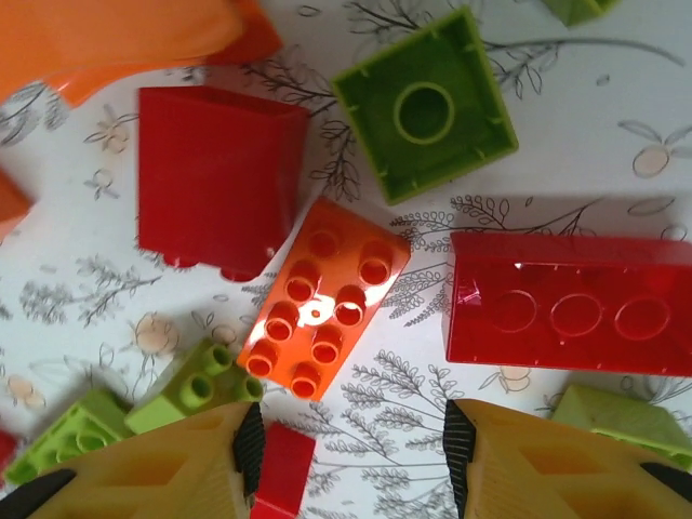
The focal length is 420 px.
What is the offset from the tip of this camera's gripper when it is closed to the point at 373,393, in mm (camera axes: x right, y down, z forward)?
(8, 12, 58)

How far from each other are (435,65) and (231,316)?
10.1cm

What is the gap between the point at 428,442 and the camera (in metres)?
0.157

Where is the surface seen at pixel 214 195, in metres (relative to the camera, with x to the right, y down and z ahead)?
(-0.031, -0.015, 0.096)

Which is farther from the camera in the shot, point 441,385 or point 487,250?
point 441,385

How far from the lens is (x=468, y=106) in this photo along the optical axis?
0.103m

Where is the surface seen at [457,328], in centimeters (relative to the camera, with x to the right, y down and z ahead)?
(2.9, 1.8, 11.2)

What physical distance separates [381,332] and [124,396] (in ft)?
0.353

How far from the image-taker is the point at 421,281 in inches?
5.19

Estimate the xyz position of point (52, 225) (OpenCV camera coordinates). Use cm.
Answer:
(-10.0, -1.1, 14.0)

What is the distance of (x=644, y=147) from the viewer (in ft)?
0.358

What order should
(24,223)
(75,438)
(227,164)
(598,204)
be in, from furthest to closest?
(75,438) → (24,223) → (598,204) → (227,164)

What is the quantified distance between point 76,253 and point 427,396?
0.131m

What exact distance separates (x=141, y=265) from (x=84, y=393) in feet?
0.226

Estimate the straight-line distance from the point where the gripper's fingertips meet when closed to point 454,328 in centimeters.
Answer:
3.7

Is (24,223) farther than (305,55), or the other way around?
(24,223)

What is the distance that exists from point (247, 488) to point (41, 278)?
0.120 metres

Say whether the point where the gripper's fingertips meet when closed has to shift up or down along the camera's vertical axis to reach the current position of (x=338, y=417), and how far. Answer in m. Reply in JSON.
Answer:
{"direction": "down", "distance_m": 0.024}

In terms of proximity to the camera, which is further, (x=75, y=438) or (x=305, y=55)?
(x=75, y=438)

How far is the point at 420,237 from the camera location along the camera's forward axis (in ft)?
0.414

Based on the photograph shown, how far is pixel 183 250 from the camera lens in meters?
0.102

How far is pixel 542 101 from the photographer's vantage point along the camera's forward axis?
108mm

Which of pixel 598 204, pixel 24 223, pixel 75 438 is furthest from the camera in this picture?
pixel 75 438

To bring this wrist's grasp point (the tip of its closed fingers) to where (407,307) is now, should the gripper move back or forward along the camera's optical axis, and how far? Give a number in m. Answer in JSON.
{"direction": "forward", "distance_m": 0.043}

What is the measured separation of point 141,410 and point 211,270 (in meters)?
0.047

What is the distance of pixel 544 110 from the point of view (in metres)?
0.109

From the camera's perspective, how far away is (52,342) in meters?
0.161
